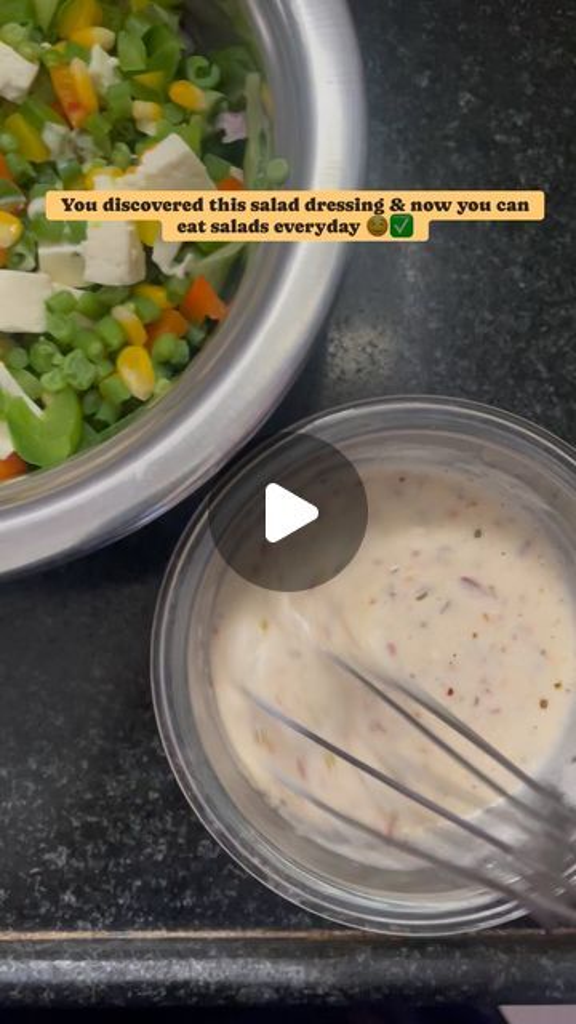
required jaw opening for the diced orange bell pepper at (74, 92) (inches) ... 0.4
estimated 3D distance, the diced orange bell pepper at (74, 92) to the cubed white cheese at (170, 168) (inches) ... 1.3
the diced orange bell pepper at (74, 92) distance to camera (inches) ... 17.0
